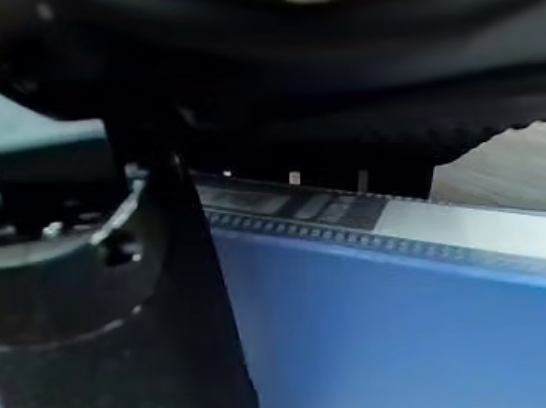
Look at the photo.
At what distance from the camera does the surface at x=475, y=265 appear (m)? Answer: About 0.081 m
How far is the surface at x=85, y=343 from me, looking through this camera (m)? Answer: About 0.057 m
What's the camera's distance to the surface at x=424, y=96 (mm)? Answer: About 60 mm
